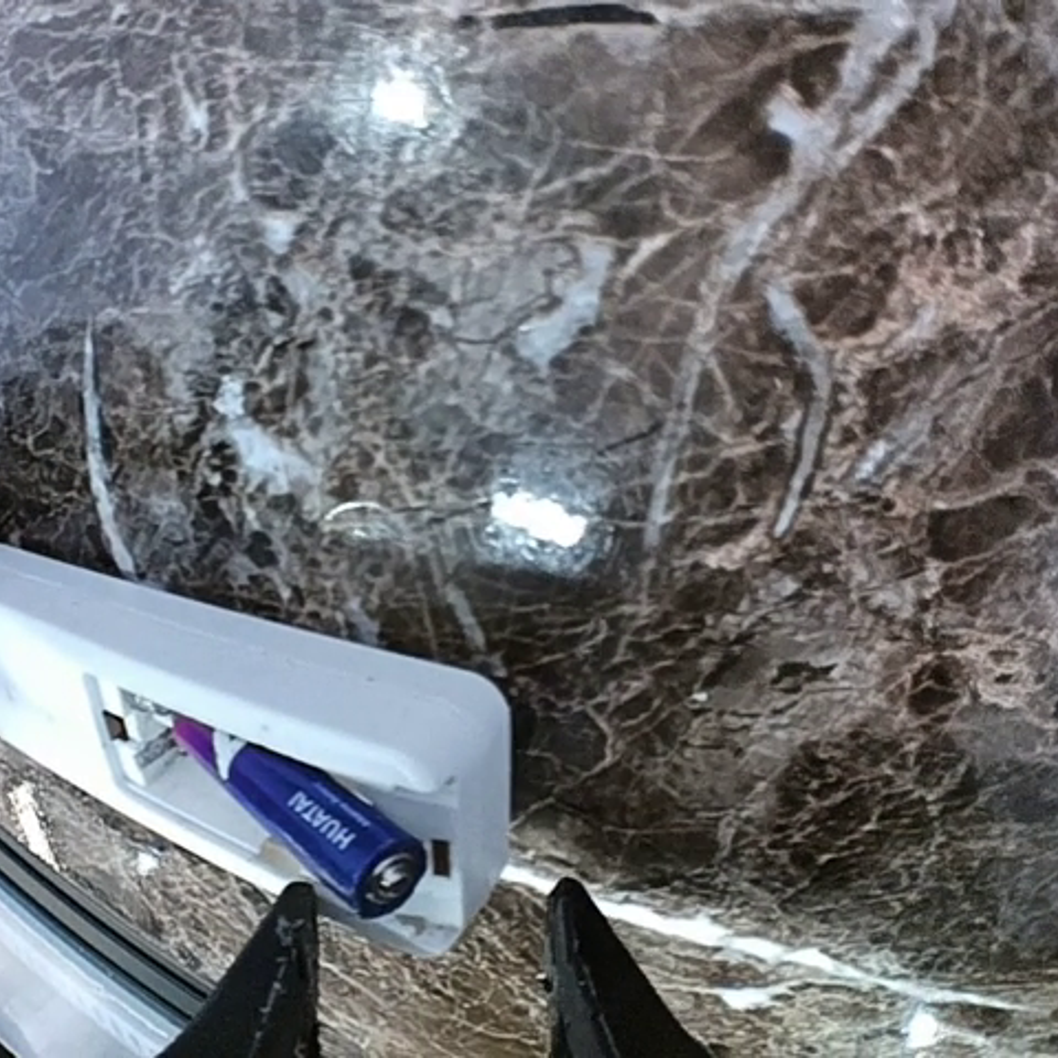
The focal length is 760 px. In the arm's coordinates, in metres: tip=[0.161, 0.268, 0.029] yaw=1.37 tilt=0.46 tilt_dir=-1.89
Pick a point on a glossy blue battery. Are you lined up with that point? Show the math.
Glossy blue battery: pixel (358, 854)
Spot straight below the gripper: (431, 913)
Error right in the image: about -0.003 m
Error up in the image: about 0.023 m
Image right, in the arm's axes = (cos(yaw), sin(yaw)) = (cos(1.37), sin(1.37)) = (0.199, 0.980)
Image up, in the arm's axes = (-sin(yaw), cos(yaw)) = (-0.980, 0.199)
Move = error right * image right + error up * image up = -0.003 * (0.199, 0.980) + 0.023 * (-0.980, 0.199) = (-0.023, 0.002) m
Goal = tip + move = (0.161, 0.268) + (-0.023, 0.002) = (0.138, 0.270) m
Distance to move = sqrt((-0.023)^2 + 0.002^2) = 0.023 m
Lined up (within 0.02 m)? 0.023 >= 0.02, so no
